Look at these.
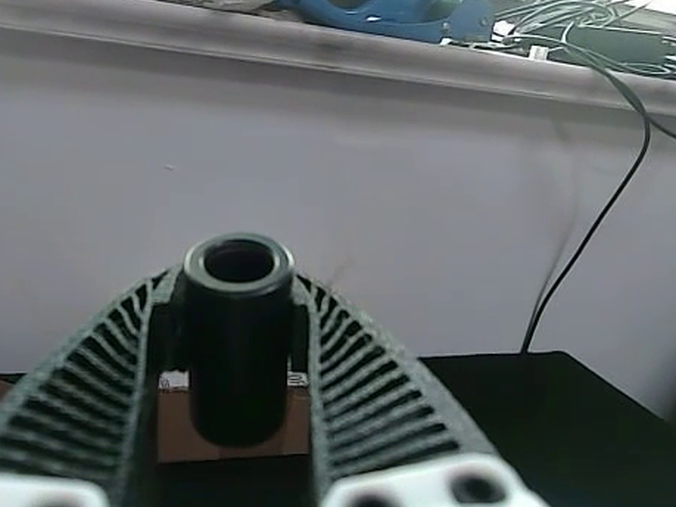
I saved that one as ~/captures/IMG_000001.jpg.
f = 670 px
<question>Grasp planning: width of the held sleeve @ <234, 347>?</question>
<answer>21 millimeters</answer>
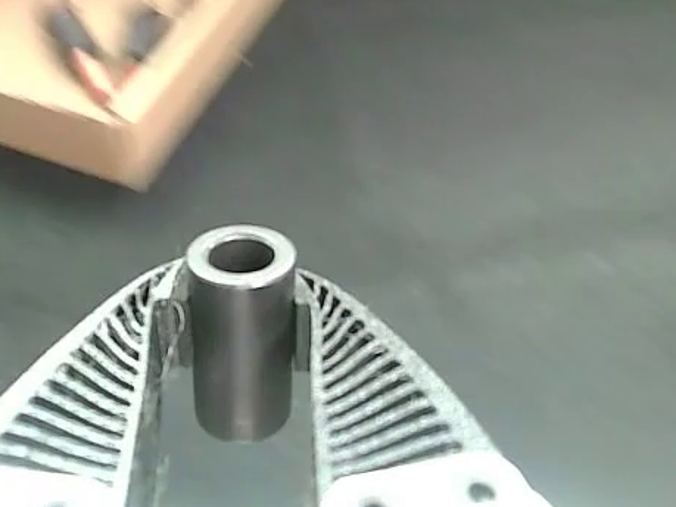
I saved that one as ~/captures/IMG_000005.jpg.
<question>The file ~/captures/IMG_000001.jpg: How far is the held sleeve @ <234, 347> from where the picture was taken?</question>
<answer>125 millimeters</answer>
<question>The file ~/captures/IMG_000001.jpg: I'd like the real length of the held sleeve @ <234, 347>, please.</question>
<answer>43 millimeters</answer>
